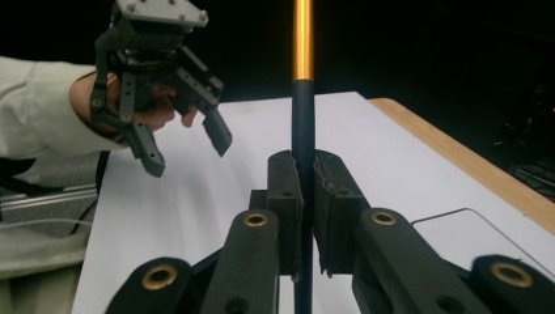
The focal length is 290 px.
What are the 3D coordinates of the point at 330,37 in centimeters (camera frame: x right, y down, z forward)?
(22.7, -50.8, 120.5)

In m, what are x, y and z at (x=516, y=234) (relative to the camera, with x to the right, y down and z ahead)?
(0.281, 0.092, 0.332)

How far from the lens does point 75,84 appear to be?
0.935ft

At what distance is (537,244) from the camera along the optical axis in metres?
0.323

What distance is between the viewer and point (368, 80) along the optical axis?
139.5 centimetres

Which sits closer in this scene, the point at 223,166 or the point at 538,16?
the point at 223,166

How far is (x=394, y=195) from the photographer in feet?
1.230

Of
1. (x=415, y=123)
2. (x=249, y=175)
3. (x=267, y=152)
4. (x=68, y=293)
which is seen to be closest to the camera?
(x=68, y=293)

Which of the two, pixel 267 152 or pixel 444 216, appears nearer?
pixel 444 216

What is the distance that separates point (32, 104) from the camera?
0.285m

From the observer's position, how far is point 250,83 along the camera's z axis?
1112 mm

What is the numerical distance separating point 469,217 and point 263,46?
0.988 m

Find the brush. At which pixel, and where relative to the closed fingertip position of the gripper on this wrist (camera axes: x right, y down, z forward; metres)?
(301,98), offset (-0.001, -0.026, -0.018)

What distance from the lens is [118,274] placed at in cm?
26.2

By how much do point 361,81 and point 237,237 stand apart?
1.443m

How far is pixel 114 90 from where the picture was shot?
0.238m

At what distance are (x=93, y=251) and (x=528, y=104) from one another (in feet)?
6.212

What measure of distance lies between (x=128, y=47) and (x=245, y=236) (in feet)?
0.752
